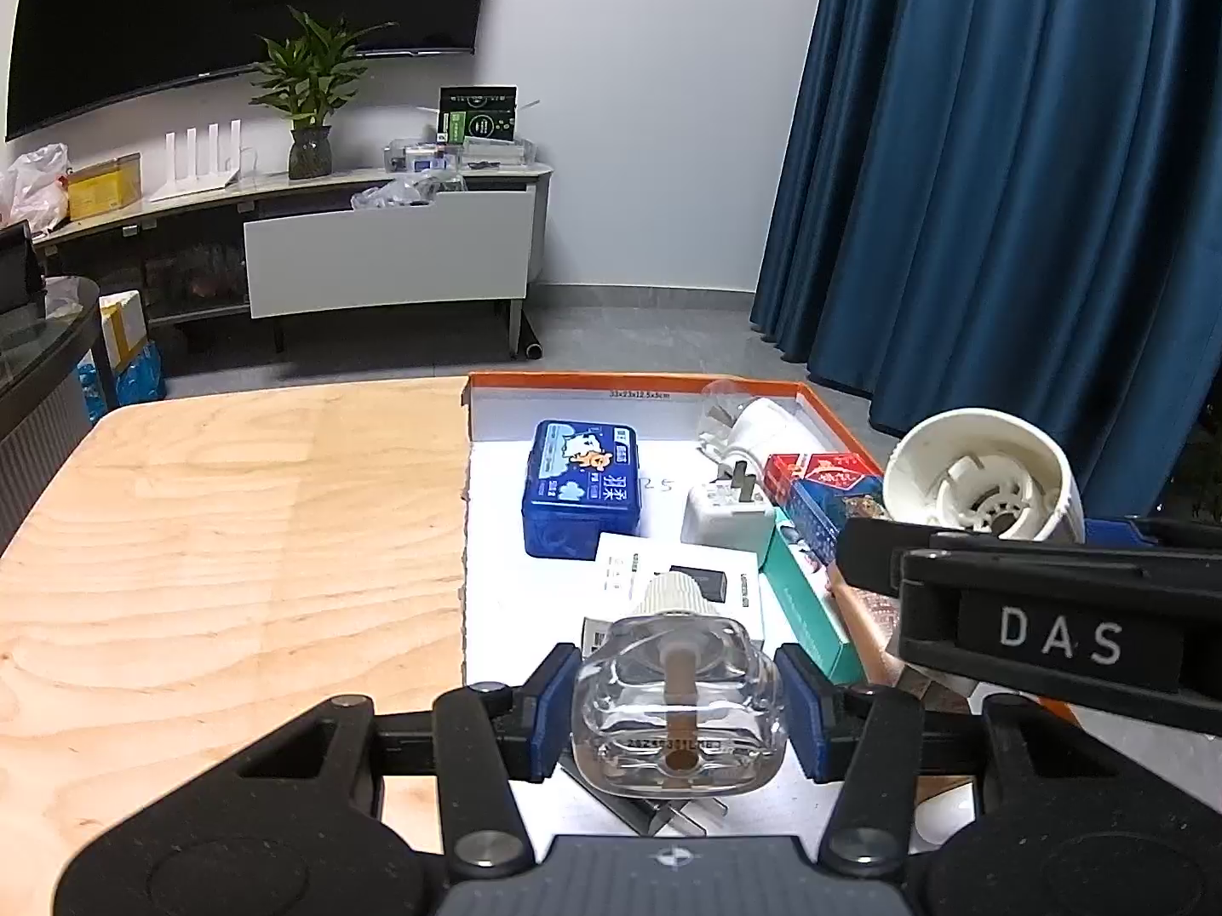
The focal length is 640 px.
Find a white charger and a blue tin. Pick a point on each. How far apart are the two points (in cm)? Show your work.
White charger: pixel (731, 513), depth ≈ 30.7 cm
Blue tin: pixel (579, 495), depth ≈ 31.3 cm
Gap in the image plane ≈ 7.5 cm
Depth gap = 31.3 - 30.7 = 0.6 cm
Straight-line distance = √(gap in the image plane² + depth gap²) = √(7.5² + 0.6²) = 7.5 cm
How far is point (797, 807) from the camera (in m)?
0.22
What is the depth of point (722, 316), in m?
1.91
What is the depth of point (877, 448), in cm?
136.1
